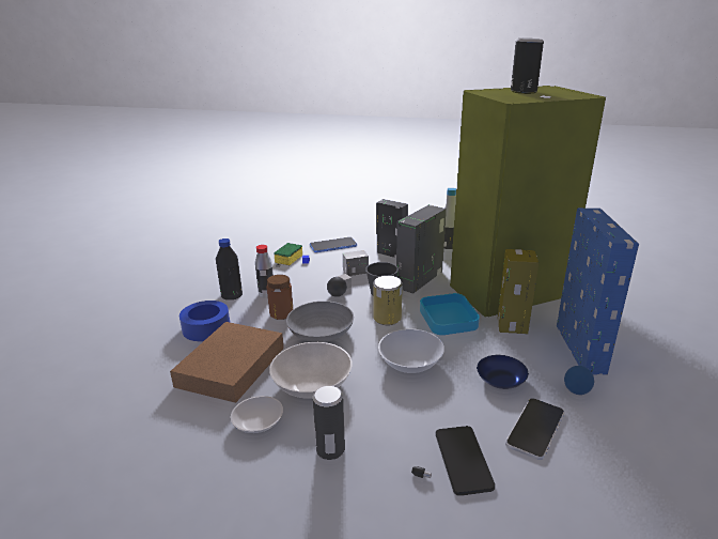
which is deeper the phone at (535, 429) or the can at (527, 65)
can
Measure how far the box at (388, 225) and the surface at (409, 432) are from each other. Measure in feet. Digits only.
2.6
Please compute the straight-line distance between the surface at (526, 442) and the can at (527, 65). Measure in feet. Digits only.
2.8
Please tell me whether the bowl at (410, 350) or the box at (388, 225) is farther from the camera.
box
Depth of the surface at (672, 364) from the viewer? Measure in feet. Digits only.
3.9
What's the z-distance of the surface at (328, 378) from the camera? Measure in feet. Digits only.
3.9
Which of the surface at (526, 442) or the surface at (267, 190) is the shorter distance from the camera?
surface at (526, 442)
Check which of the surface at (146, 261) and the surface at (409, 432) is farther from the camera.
surface at (146, 261)
